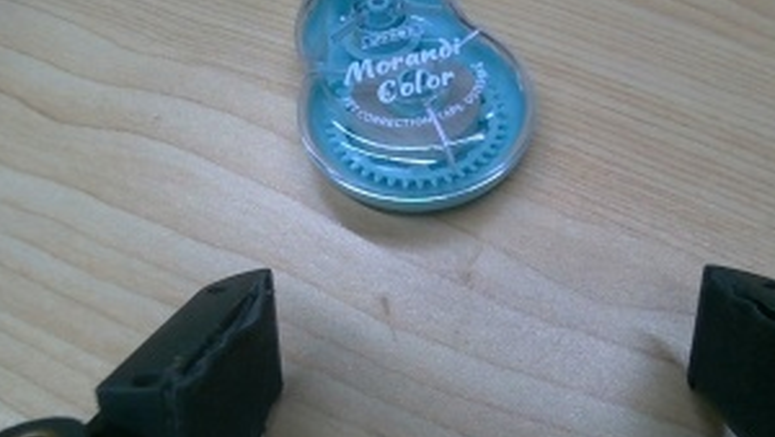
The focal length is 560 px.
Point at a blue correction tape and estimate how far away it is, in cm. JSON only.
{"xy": [414, 102], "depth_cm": 11.7}
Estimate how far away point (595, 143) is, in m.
0.132
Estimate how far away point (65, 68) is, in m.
0.144
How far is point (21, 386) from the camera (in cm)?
10.3
